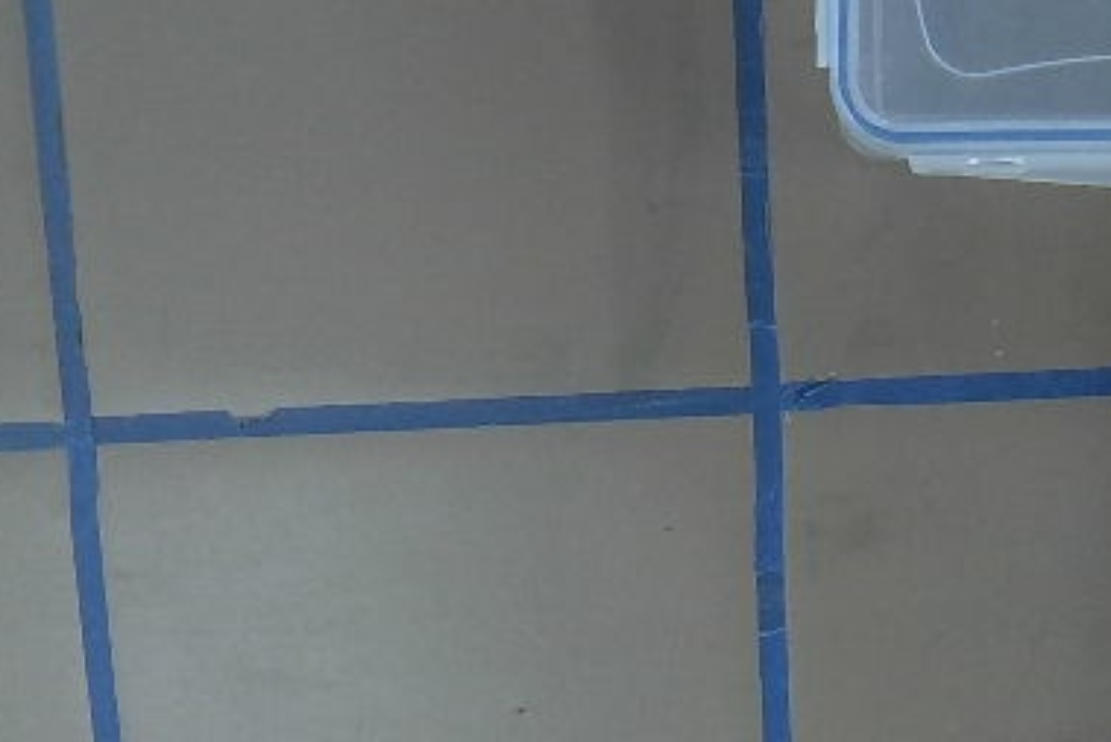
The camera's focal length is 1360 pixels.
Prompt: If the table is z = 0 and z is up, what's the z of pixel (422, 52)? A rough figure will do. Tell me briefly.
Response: It's 0.00 m up.

